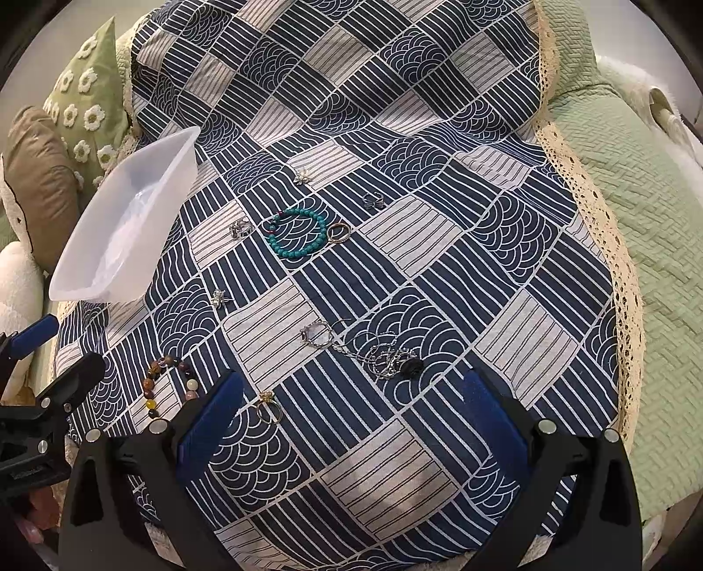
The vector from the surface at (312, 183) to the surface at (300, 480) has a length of 0.292 m.
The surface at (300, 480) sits 0.162 m from the camera.
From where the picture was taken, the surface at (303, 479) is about 0.162 m away.
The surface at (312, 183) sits 0.291 m from the camera.
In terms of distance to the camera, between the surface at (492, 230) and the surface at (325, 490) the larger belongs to the surface at (492, 230).
